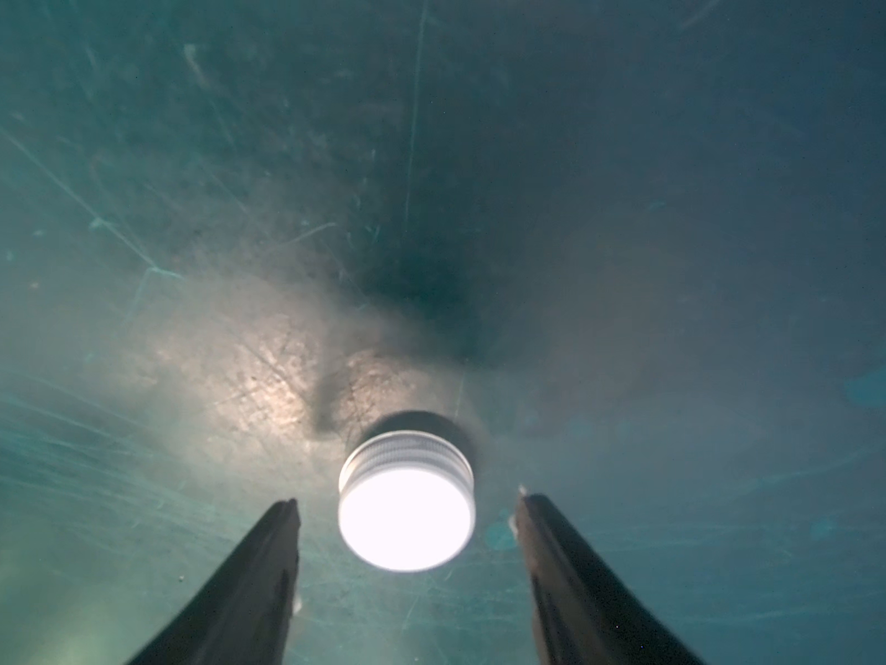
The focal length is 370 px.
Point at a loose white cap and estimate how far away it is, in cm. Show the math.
Pixel: (406, 517)
Opposite edges: (406, 430), (406, 572)
Size in the image = 572 - 430 = 142 px
Actual size ≈ 4.0 cm
Depth = focal length × actual size / size in the image = 370 × 4.0 / 142 = 10.4 cm
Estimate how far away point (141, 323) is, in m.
0.094
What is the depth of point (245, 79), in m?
0.075
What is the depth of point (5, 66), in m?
0.074
